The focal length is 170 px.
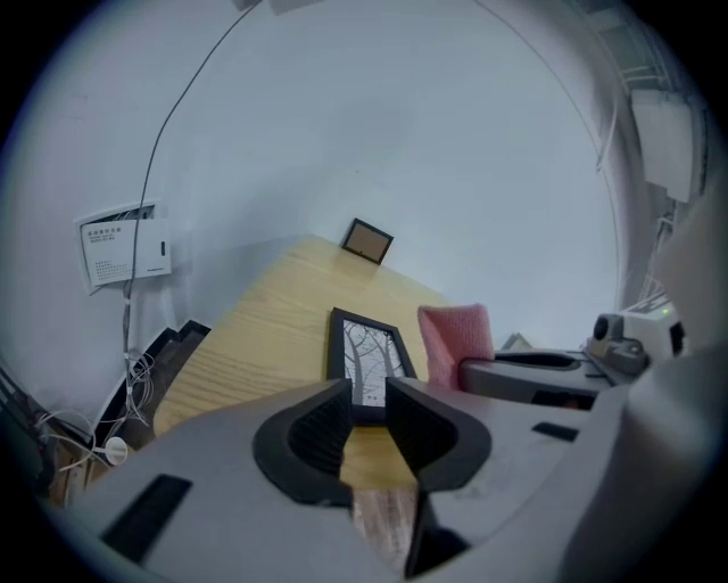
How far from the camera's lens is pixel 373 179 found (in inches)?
19.14

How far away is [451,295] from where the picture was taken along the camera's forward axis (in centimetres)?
72.3

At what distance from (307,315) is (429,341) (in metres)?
0.156

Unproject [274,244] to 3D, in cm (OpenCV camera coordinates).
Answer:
(-31.6, -16.5, 55.1)

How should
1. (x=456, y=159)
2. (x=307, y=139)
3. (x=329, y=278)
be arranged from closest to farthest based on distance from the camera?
(x=329, y=278)
(x=307, y=139)
(x=456, y=159)

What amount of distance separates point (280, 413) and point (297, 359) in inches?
4.07

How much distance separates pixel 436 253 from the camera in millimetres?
622

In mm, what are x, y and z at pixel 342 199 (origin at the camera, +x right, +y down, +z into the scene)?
(-70, -293, 509)

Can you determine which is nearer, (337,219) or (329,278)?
(329,278)

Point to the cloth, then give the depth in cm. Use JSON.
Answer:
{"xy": [457, 335], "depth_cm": 11.9}

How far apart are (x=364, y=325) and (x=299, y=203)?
1.530 ft

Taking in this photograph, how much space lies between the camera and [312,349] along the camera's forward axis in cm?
17.8

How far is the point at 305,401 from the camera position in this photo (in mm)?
74

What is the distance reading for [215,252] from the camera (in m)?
0.531

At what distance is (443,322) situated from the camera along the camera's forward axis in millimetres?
127

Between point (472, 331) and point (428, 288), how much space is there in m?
0.591

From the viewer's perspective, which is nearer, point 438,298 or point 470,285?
point 438,298

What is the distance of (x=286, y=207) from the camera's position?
1.636 feet
